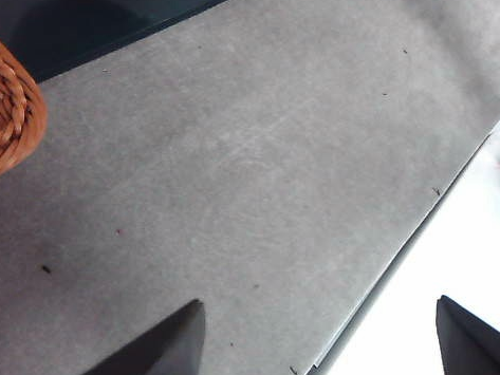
Determine whether the glossy black tray at (x=56, y=16) is positioned to the right of the gripper in the frame.
A. Yes
B. No
B.
How much further along its pointing direction must the tool tip go to reach the level of the glossy black tray at (x=56, y=16)?
A. 23.4 centimeters
B. 88.4 centimeters
C. 45.5 centimeters
A.
how about the glossy black tray at (x=56, y=16), up or down from the tool axis in the gripper cam?
A. down
B. up
B.
